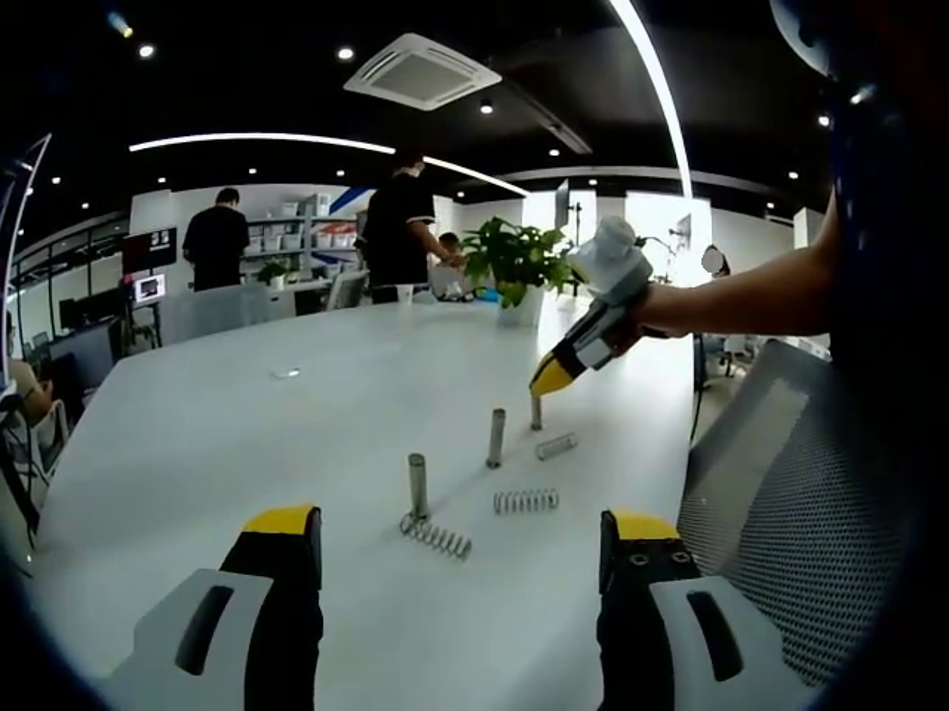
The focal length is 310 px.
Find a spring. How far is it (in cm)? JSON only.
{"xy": [541, 499], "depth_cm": 24.7}
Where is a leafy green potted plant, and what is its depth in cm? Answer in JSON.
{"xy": [525, 262], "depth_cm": 84.0}
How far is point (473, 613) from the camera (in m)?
0.145
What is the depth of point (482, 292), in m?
1.479
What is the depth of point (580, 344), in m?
0.300
